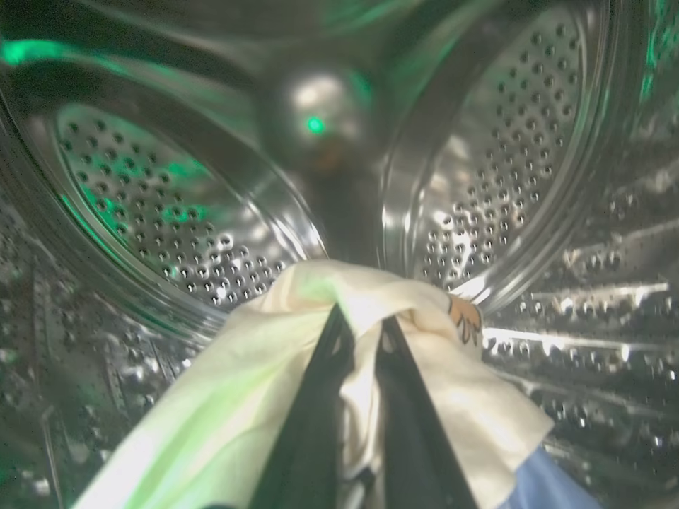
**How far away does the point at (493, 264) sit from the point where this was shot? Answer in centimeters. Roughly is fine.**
32 centimeters

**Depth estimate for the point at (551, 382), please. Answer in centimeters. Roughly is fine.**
26 centimeters

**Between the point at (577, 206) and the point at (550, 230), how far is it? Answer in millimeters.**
30 millimeters

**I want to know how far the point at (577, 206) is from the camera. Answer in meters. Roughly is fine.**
0.28 meters

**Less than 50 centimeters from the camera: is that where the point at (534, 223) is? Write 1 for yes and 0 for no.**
1

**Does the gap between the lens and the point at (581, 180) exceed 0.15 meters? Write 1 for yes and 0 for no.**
1

